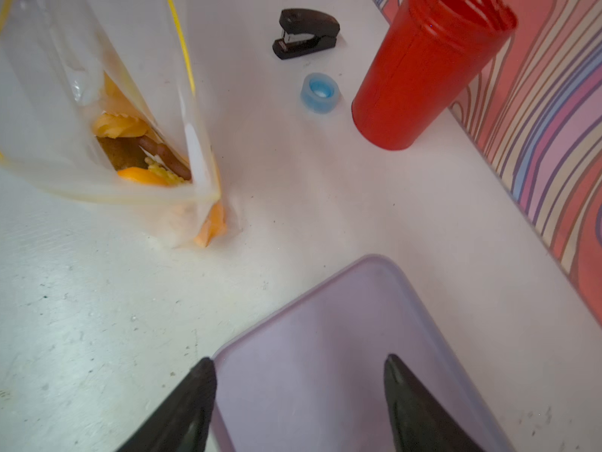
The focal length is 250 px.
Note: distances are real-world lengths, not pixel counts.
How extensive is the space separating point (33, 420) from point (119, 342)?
64 mm

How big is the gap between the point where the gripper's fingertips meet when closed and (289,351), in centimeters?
15.2

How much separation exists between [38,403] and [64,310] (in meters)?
0.060

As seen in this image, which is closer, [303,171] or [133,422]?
[133,422]

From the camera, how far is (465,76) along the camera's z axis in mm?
269

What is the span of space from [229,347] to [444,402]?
8.64 inches

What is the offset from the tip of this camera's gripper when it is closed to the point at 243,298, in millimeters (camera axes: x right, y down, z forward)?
(-57, 14, 147)

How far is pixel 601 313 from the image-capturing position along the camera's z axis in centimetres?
35.4

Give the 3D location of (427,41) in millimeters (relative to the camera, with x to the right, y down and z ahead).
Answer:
(124, -168, 246)

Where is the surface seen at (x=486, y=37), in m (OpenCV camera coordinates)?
(0.171, -0.163, 0.231)

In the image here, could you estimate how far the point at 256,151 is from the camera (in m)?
0.303

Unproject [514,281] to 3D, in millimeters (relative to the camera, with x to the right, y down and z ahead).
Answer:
(283, 69, 332)

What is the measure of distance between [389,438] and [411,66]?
1.131ft

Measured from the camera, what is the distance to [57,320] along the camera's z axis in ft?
0.667

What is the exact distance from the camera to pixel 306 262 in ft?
0.885

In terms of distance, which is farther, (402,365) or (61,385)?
(61,385)

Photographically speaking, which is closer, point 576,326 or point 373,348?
point 373,348

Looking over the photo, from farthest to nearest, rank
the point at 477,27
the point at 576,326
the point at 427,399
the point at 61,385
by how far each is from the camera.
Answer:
the point at 576,326
the point at 477,27
the point at 61,385
the point at 427,399

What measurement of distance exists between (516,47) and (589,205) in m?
0.228

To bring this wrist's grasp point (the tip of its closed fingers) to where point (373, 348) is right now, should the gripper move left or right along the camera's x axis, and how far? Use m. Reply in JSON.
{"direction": "right", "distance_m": 0.072}

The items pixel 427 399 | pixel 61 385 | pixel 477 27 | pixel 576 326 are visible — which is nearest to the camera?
pixel 427 399

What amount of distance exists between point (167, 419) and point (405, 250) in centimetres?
29.1

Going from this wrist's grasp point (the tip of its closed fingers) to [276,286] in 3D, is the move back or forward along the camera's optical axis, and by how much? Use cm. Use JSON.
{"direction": "forward", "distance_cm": 15.8}

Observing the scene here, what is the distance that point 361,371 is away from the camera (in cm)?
24.4

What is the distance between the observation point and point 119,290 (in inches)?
8.69

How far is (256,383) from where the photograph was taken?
0.721 ft

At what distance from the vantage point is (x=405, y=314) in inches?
10.89
